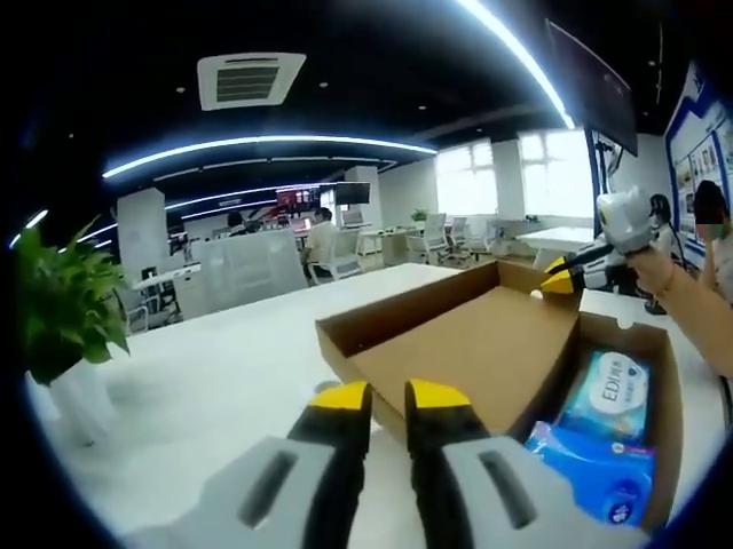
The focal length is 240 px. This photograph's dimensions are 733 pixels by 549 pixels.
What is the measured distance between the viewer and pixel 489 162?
4.166 metres

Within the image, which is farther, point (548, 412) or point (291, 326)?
point (291, 326)

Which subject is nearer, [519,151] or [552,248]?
[552,248]

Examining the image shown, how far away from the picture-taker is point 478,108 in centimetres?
290.6

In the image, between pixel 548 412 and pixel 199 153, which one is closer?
pixel 548 412

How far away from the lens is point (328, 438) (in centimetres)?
6.5

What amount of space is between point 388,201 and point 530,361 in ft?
20.804

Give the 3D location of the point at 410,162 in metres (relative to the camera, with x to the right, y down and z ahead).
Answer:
(0.659, -2.853, 5.484)

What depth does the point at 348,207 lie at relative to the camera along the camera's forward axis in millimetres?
3601

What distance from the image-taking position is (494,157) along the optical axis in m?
4.066

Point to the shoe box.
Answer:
(669, 378)

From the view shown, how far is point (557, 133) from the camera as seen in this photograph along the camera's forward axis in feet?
9.565

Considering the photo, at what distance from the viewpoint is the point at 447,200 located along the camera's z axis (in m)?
5.119

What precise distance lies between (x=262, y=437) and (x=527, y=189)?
4.940 m

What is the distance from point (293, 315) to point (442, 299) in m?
0.461

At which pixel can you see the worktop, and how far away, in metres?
[229, 378], 0.326 metres

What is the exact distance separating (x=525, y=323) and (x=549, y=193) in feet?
15.011

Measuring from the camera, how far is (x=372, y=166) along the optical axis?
5577mm

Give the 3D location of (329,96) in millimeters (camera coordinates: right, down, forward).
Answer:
(-681, -2252, 2311)
